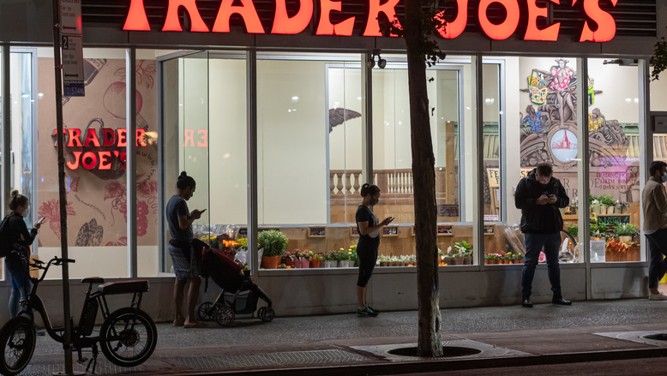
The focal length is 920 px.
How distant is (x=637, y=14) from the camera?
15571mm

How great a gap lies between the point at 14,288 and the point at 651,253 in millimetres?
9910

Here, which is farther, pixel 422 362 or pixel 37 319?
pixel 37 319

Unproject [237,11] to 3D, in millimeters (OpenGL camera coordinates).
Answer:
(-1433, 2649, -13843)

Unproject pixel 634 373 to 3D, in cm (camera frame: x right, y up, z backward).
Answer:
(302, -186, -920)

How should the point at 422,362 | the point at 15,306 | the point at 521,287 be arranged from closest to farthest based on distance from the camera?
the point at 422,362, the point at 15,306, the point at 521,287

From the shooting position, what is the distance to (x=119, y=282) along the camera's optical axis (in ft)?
32.6

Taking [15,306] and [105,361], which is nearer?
[105,361]

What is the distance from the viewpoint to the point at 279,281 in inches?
561

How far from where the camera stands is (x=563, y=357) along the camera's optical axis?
10.2 meters

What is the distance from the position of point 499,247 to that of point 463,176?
1342mm

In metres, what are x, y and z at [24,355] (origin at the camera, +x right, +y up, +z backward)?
(-3.20, -1.73, -9.60)

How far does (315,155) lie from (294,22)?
2624 millimetres

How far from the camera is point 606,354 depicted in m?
10.3

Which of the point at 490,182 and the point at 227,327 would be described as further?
the point at 490,182

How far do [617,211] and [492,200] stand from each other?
226 cm

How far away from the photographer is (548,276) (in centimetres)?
1515

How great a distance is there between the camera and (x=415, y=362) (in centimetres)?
995

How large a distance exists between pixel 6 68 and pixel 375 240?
5972mm

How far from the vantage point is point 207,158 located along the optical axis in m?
14.4

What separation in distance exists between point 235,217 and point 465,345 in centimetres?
489

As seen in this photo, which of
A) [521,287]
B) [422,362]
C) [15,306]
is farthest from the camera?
[521,287]

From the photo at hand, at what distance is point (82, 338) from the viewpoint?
9847 millimetres
